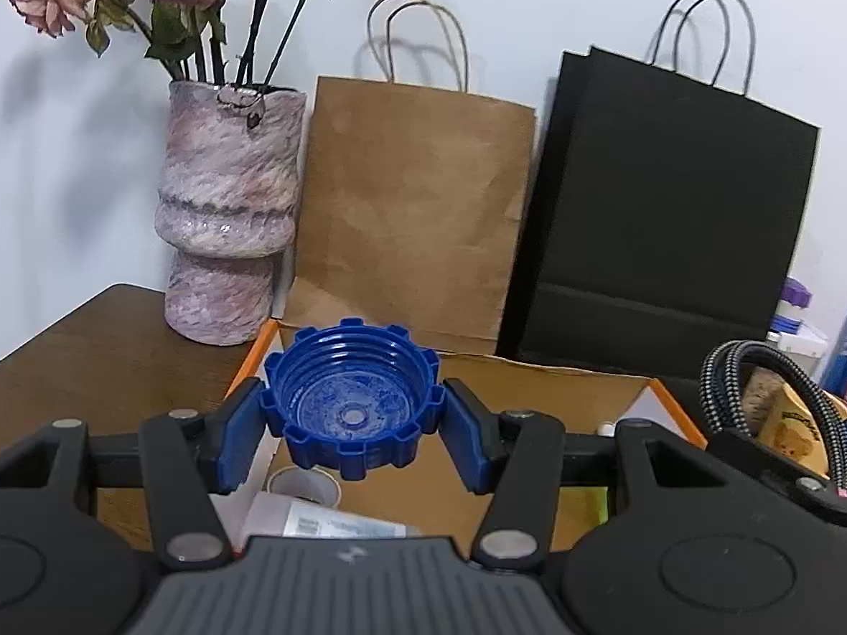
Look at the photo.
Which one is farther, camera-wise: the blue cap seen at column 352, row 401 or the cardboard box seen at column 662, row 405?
I'd go with the cardboard box.
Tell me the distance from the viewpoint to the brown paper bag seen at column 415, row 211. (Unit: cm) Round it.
Its depth is about 47 centimetres.
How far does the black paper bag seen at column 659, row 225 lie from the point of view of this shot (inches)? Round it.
The camera is 16 inches from the black paper bag seen at column 659, row 225.
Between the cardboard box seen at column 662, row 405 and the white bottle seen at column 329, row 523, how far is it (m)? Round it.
My estimate is 0.30 metres.
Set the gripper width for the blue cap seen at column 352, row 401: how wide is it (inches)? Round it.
The blue cap seen at column 352, row 401: about 2 inches.
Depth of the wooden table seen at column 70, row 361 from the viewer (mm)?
419 millimetres.
